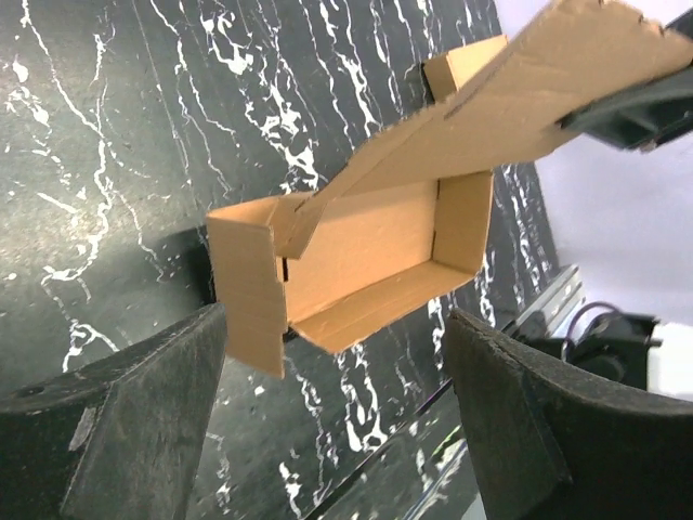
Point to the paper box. (368, 249)
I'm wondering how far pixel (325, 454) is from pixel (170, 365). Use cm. Somewhere around 24cm.
